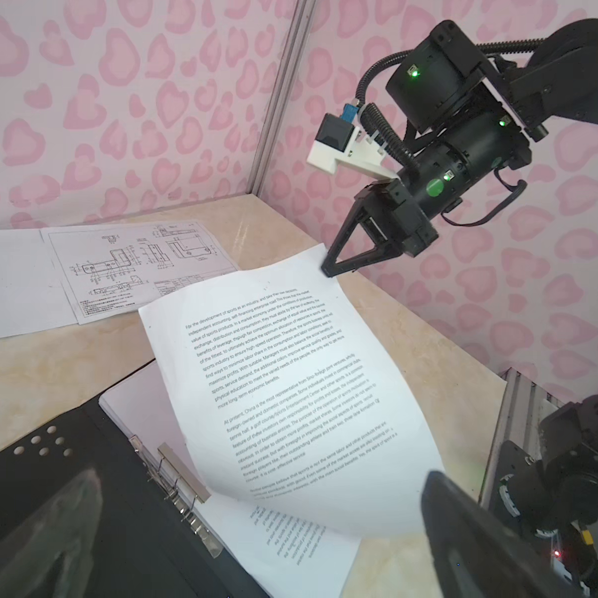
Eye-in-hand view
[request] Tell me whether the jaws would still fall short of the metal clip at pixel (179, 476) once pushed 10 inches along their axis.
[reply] No
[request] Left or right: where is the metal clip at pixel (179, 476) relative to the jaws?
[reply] Left
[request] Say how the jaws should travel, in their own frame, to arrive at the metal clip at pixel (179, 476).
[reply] Left 2.9 inches / down 7.9 inches / forward 6.2 inches
